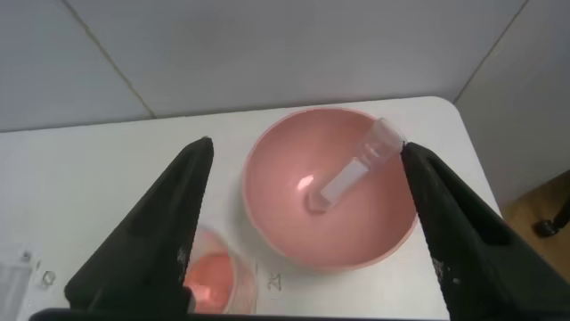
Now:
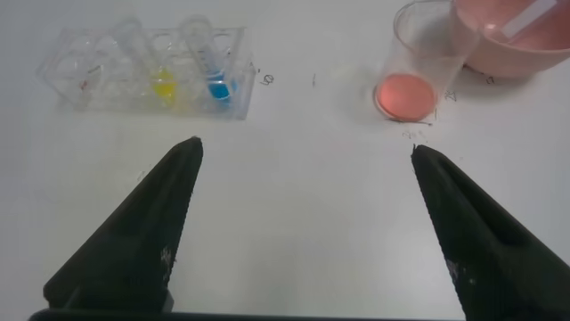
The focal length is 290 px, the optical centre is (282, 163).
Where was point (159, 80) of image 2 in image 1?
out of view
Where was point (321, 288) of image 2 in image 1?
out of view
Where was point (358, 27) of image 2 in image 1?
hidden
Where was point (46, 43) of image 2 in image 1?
out of view
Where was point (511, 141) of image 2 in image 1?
out of view
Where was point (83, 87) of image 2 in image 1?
out of view
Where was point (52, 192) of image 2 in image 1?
out of view
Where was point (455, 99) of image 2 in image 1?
[279, 287]
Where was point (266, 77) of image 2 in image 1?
[47, 273]
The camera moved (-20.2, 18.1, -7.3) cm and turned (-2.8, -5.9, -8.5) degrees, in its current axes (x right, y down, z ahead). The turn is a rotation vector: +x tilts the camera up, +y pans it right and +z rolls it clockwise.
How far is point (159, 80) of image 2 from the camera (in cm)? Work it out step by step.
Same point in image 1: out of view, so can't triangulate
Depth ~ 35.0 cm
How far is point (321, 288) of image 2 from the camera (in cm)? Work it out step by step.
Same point in image 1: out of view, so can't triangulate
Depth ~ 27.7 cm
